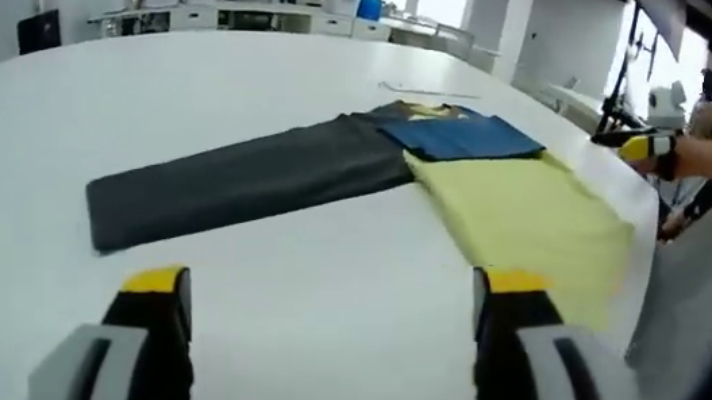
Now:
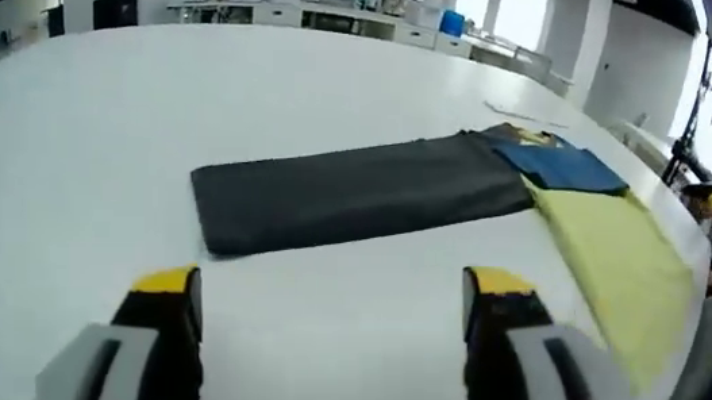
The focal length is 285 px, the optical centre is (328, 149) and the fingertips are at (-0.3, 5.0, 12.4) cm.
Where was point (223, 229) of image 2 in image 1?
[109, 230]
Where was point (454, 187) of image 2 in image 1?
[319, 170]
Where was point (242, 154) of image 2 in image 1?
[130, 163]
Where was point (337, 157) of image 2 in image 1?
[213, 154]
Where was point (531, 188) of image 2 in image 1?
[411, 162]
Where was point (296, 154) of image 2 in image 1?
[179, 156]
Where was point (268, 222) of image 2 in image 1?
[144, 220]
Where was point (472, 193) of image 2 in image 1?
[335, 175]
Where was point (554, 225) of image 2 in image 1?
[436, 196]
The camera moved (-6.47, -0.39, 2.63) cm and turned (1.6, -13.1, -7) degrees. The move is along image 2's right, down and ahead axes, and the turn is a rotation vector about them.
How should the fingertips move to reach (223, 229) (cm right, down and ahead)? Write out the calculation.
Same point in image 1: (109, 230)
Lens distortion: too large to triangulate
Depth: about 17.1 cm
Right of the camera: about -6.8 cm
Down from the camera: about 5.2 cm
Offset = (right, down, depth) - fingertips = (-6.8, 5.2, 17.1) - (-0.3, 5.0, 12.4) = (-6.5, 0.2, 4.7) cm
Between the fingers? no
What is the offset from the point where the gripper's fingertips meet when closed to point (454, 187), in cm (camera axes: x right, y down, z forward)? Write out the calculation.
Same point in image 1: (319, 170)
Lens distortion: too large to triangulate
Depth: about 24.6 cm
Right of the camera: about 11.7 cm
Down from the camera: about 3.5 cm
Offset = (right, down, depth) - fingertips = (11.7, 3.5, 24.6) - (-0.3, 5.0, 12.4) = (12.0, -1.5, 12.2) cm
Between the fingers? no
